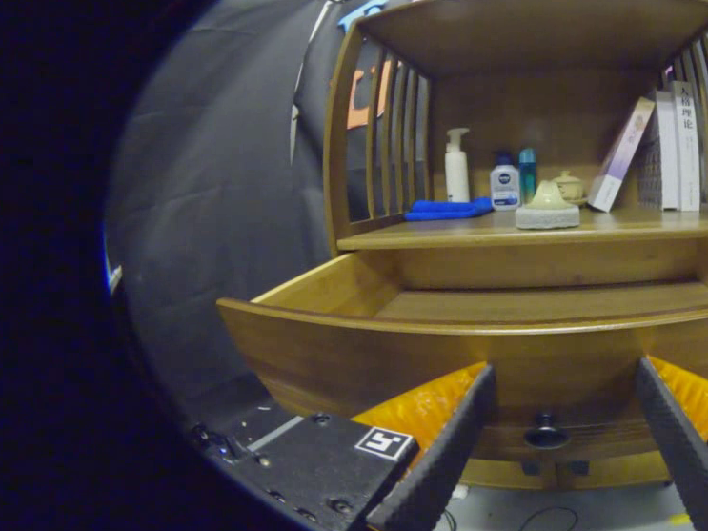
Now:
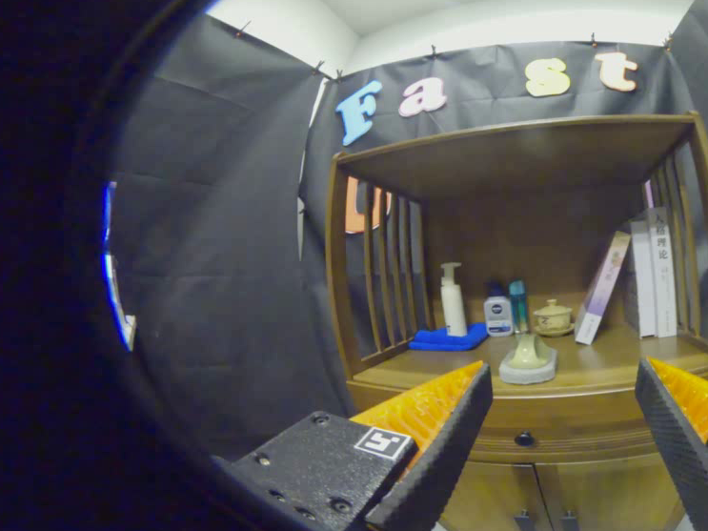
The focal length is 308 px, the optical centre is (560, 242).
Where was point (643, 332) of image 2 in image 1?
[665, 204]
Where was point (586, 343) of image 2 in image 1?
[603, 210]
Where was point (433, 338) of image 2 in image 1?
[432, 207]
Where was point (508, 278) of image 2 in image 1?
[518, 147]
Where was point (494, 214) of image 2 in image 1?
[507, 88]
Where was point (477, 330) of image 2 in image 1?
[482, 202]
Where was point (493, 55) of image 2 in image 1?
out of view
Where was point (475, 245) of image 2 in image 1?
[485, 120]
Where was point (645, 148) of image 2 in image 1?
[672, 28]
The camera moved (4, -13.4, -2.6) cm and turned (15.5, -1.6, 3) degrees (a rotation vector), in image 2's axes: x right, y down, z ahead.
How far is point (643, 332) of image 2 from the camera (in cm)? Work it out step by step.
Same point in image 1: (665, 204)
Lens distortion: too large to triangulate
Estimated depth ≈ 52.1 cm
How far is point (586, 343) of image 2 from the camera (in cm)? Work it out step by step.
Same point in image 1: (603, 210)
Lens distortion: too large to triangulate
Estimated depth ≈ 53.0 cm
